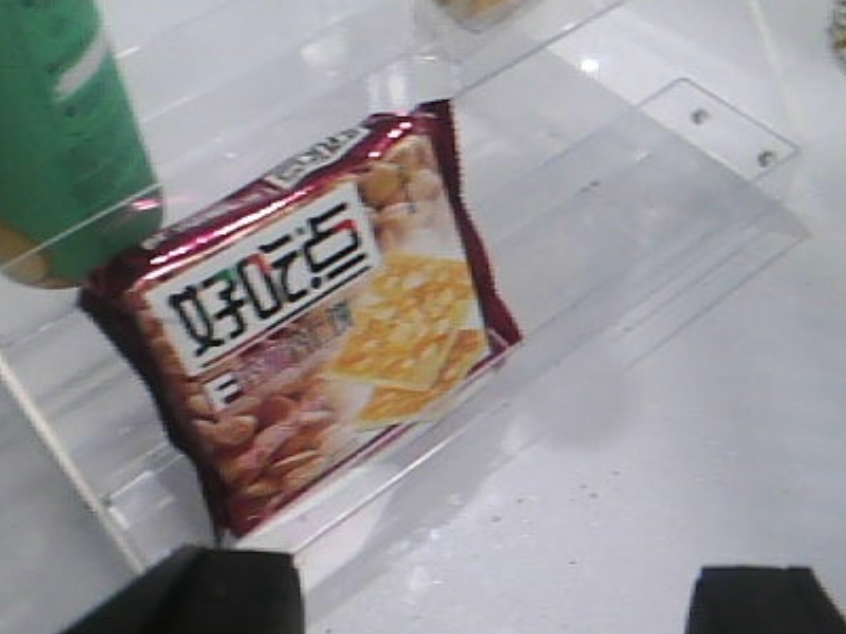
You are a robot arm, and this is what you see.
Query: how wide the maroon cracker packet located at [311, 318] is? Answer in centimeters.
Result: 13.6 centimeters
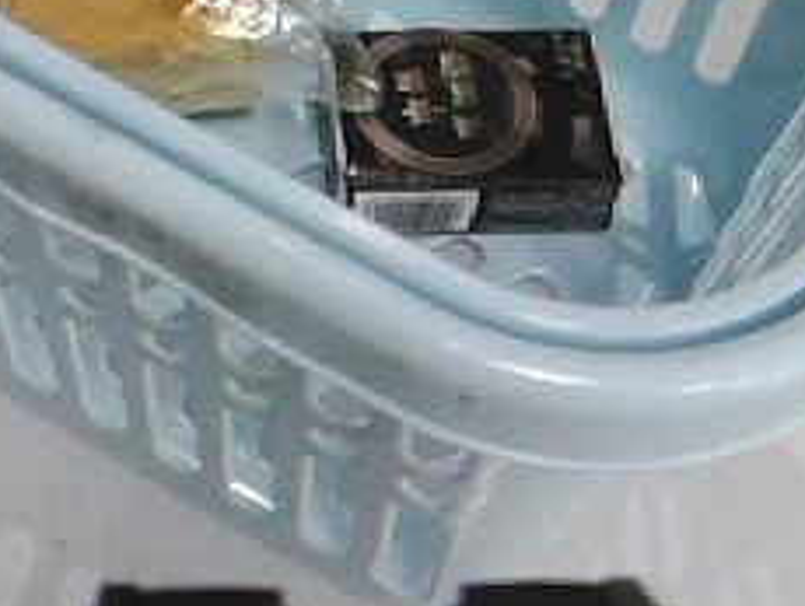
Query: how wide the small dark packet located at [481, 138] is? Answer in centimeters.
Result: 6.8 centimeters
